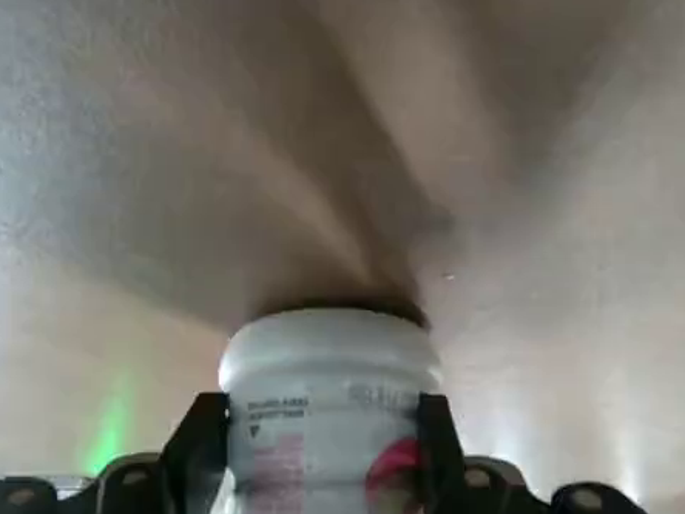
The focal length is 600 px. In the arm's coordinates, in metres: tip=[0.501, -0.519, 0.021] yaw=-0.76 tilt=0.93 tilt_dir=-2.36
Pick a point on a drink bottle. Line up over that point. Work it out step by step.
Drink bottle: pixel (324, 465)
Spot straight below the gripper: (330, 318)
Error right in the image ~ 0.003 m
Error up in the image ~ 0.025 m, ignoring height (the point only appears below the landing spot because of the viewpoint)
Image right, in the arm's axes = (cos(yaw), sin(yaw)) = (cos(-0.76), sin(-0.76)) = (0.725, -0.689)
Image up, in the arm's axes = (-sin(yaw), cos(yaw)) = (0.689, 0.725)
Move = error right * image right + error up * image up = 0.003 * (0.725, -0.689) + 0.025 * (0.689, 0.725) = (0.019, 0.016) m
New position = tip + move = (0.501, -0.519) + (0.019, 0.016) = (0.520, -0.503) m
Distance to move = sqrt(0.019**2 + 0.016**2) = 0.025 m
Lined up already (within 0.02 m)? 0.025 >= 0.02, so no
